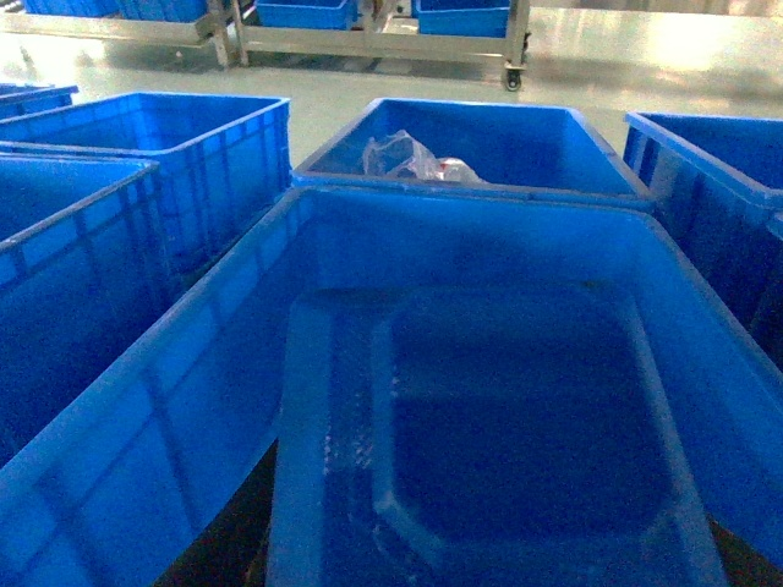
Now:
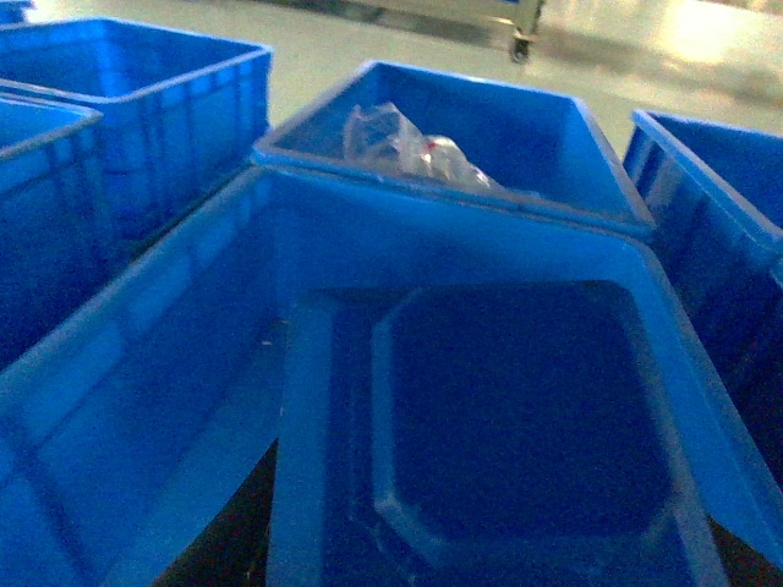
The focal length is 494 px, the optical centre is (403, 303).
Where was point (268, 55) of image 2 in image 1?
[286, 105]
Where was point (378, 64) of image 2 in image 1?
[385, 100]
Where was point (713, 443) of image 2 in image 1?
[722, 352]
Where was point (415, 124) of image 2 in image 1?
[426, 146]
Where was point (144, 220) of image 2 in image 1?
[195, 256]
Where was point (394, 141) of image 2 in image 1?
[409, 164]
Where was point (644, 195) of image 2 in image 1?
[646, 182]
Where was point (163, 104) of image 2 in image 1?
[205, 152]
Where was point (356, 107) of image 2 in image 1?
[371, 138]
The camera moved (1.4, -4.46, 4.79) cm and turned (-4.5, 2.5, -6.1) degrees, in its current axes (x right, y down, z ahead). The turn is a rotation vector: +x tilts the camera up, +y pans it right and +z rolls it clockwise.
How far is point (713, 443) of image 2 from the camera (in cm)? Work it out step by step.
In image 1: (722, 352)
Lens distortion: small
Corrected for the turn = (722, 352) rotated by (4.5, -2.5, 6.1) degrees = (685, 344)
Shift in y = 344 − 443 = -99 px
Pixels from centre = 344 − 303 = 41 px
Depth = (focal length × move down − pixels from centre × move ahead) / shift = (494 × (-4.46) − 41 × 4.79) / (-99) = (-2203.24 − 196.39) / (-99) = -2399.63 / (-99) = 24.2 cm
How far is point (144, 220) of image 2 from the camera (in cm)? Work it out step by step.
In image 1: (195, 256)
Lens distortion: small
Corrected for the turn = (195, 256) rotated by (4.5, -2.5, 6.1) degrees = (175, 191)
Shift in x = 175 − 144 = 31 px
Pixels from centre = 175 − 403 = -228 px
Depth = (focal length × move right − pixels from centre × move ahead) / shift = (494 × 1.4 − (-228) × 4.79) / 31 = (691.6 − (-1092.12)) / 31 = 1783.72 / 31 = 57.5 cm
